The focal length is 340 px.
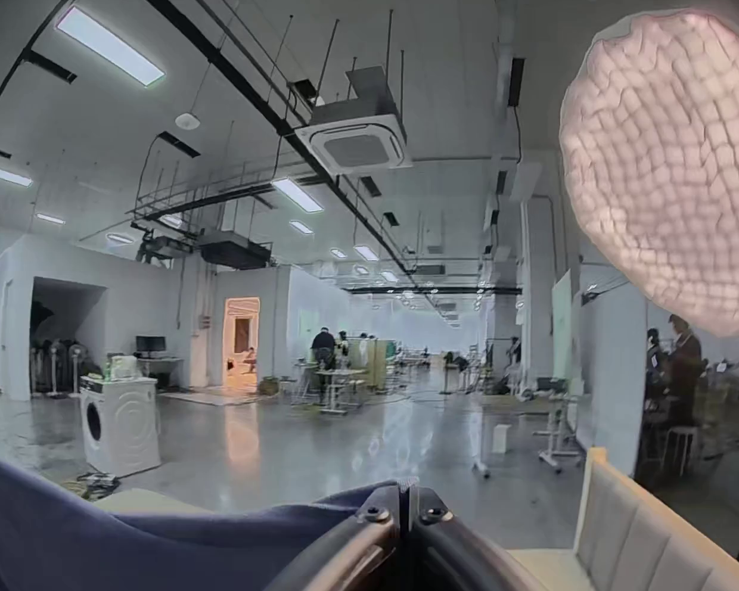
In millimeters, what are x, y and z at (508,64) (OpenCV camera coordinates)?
(1407, -2618, 2994)

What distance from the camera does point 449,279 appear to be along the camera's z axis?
26.250ft

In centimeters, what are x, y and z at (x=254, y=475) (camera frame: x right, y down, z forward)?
(-110.8, 161.3, 272.6)

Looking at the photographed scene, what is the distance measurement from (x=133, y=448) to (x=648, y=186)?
3625 millimetres

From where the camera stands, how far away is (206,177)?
7296 mm

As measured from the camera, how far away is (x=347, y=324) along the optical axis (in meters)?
8.036

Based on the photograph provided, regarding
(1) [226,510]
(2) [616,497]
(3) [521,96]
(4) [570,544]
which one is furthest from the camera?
(3) [521,96]

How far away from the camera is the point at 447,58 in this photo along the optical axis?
4078mm

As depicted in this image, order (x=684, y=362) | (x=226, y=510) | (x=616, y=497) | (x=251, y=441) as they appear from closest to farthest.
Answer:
(x=616, y=497) < (x=226, y=510) < (x=684, y=362) < (x=251, y=441)

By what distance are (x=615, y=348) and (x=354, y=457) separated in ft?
9.560

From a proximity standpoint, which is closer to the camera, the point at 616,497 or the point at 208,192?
the point at 616,497

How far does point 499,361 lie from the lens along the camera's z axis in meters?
6.982

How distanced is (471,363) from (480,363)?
20.1 cm

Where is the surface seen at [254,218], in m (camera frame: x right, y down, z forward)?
(-2.850, -1.961, 8.081)

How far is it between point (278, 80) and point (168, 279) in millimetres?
5621

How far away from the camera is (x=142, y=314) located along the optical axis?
22.612 ft

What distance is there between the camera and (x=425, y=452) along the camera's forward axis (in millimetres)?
3535

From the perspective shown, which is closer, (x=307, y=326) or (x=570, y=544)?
(x=570, y=544)

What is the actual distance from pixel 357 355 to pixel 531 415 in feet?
12.553

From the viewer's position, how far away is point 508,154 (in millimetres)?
5969

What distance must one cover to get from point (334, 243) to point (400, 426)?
5.031 meters

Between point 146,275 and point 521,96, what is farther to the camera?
point 146,275

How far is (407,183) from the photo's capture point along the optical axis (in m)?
7.780
